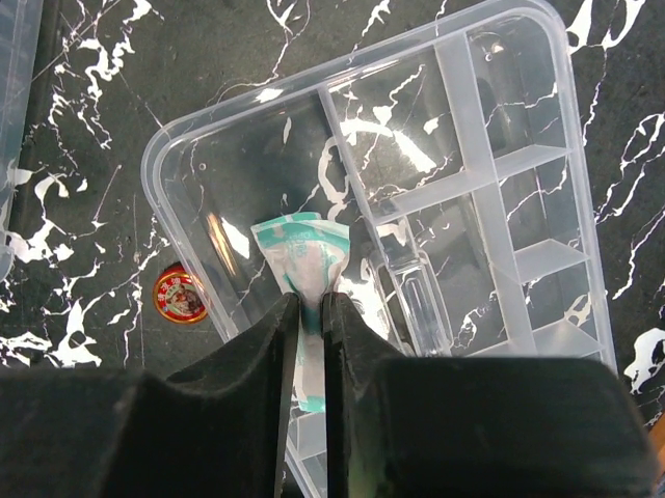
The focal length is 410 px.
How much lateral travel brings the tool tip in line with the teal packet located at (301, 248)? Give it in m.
Left 0.003 m.
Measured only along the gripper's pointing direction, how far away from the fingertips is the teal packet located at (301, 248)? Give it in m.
0.012 m.
